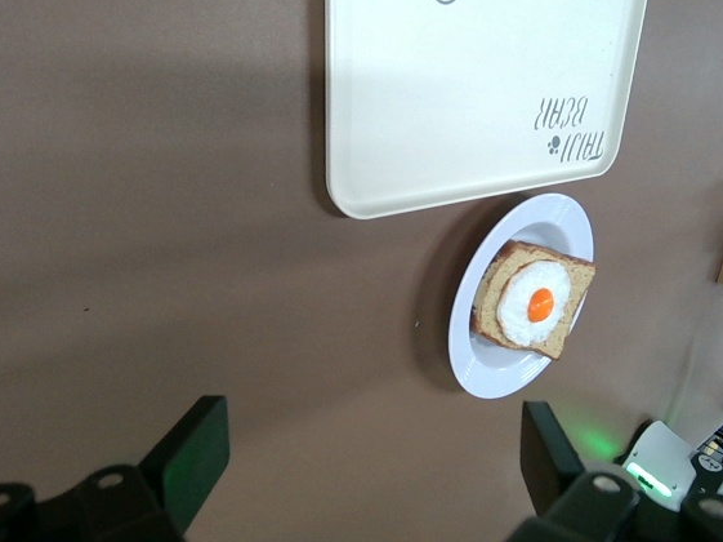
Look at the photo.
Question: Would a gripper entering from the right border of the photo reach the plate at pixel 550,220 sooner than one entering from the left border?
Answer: Yes

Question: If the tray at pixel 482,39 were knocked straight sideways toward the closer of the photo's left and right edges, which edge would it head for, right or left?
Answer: Right

